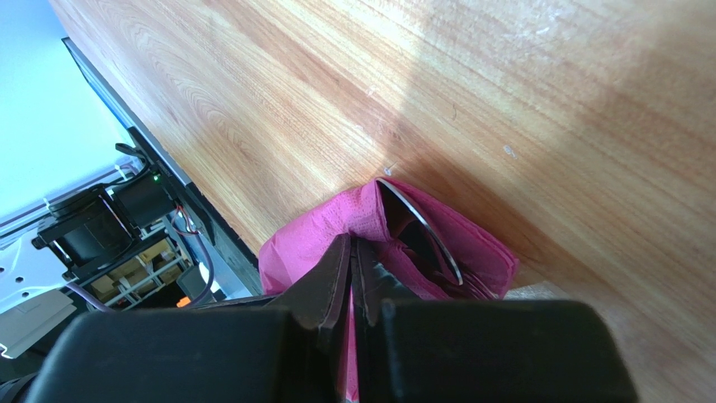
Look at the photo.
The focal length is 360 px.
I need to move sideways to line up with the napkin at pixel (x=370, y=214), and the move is 0.7 cm right.
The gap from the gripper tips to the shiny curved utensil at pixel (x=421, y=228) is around 4.1 cm.
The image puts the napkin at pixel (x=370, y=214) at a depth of 12.6 cm.
